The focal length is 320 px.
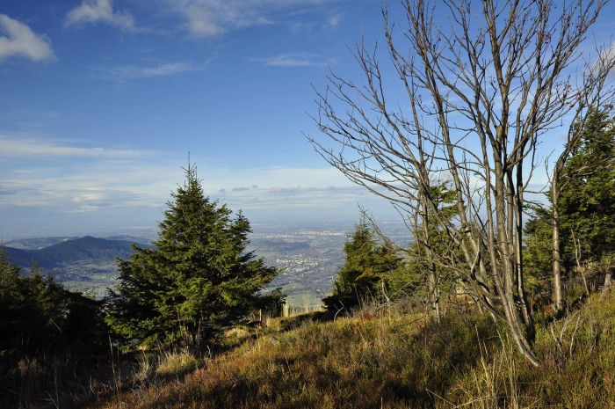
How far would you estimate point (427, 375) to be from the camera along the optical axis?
3258mm

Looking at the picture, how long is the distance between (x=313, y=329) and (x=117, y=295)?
28.4 ft

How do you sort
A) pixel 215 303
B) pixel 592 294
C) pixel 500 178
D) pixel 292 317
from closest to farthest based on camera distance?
pixel 500 178
pixel 592 294
pixel 215 303
pixel 292 317

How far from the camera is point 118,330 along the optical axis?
34.3ft

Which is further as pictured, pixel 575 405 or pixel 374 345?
pixel 374 345

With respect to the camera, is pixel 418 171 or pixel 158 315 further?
pixel 158 315

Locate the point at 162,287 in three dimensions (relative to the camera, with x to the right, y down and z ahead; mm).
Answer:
(-5239, 2976, 11594)

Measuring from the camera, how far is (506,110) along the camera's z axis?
3.13 meters

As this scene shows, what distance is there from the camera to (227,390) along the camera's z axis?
3.56m

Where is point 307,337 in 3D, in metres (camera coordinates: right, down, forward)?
(-0.01, 2.52, 6.11)

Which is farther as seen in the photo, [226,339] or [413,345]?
[226,339]

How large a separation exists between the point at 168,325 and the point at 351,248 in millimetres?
12363

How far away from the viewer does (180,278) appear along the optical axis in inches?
436

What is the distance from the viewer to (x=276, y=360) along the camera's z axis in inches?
187

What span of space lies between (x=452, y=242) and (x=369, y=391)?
1.74 meters

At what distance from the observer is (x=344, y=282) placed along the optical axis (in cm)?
1895

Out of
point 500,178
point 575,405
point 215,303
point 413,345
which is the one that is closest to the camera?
point 575,405

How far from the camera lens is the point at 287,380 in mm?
3674

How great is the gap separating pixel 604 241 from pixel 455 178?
11.4 metres

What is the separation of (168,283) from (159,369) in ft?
20.6

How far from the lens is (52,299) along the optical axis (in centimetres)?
1329

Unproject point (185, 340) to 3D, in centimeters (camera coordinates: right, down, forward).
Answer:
(-408, 457, 1080)

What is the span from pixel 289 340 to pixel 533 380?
3860 millimetres
